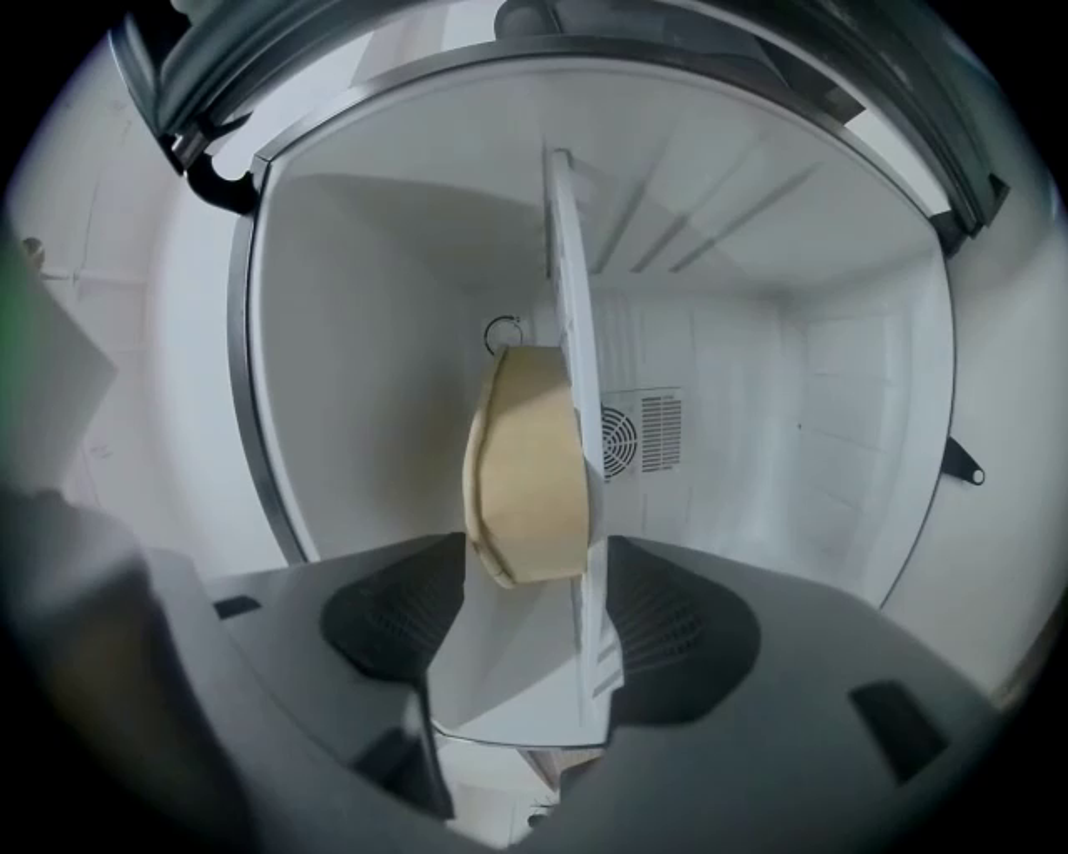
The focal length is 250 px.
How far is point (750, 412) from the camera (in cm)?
25.1
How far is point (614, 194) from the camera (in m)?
0.11
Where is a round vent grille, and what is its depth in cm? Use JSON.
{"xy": [618, 427], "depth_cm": 26.3}
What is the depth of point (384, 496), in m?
0.13
